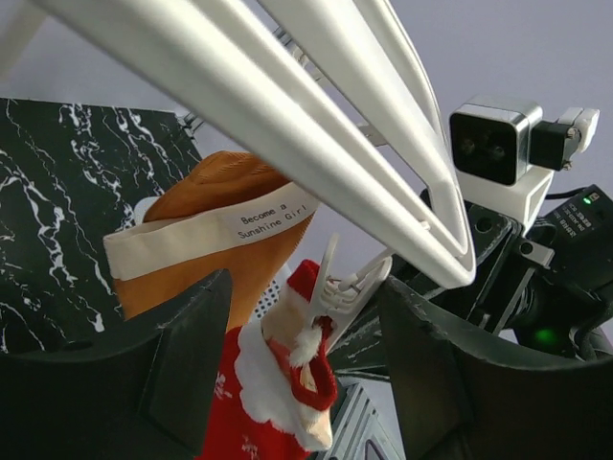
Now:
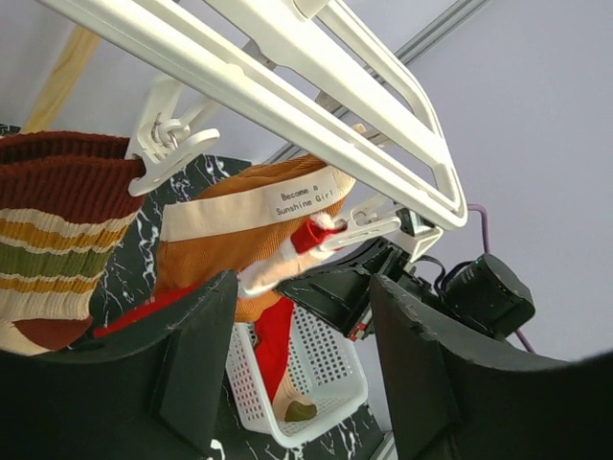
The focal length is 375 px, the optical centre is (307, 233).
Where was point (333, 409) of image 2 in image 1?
hidden
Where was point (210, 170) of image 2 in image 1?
[123, 126]
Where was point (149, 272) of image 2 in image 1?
[58, 267]
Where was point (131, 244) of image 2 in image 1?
[27, 235]
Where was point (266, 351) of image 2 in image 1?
hidden
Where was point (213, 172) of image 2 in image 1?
[128, 130]
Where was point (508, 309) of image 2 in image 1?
moved
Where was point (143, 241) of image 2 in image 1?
[43, 228]
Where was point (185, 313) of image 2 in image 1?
on the gripper
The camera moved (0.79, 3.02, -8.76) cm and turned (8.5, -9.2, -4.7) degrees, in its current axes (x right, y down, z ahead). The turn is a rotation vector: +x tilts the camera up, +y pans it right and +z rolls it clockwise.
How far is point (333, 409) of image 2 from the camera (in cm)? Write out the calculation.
In image 1: hidden, so can't triangulate
Estimated depth ~ 60.9 cm
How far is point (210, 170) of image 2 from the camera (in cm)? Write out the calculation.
In image 1: (123, 126)
Lens distortion: small
Corrected for the turn = (123, 126) rotated by (-8.5, 9.2, 4.7) degrees = (203, 178)
Parallax in y = 178 - 170 = 8 px, too small to triangulate
Estimated depth ~ 82.5 cm
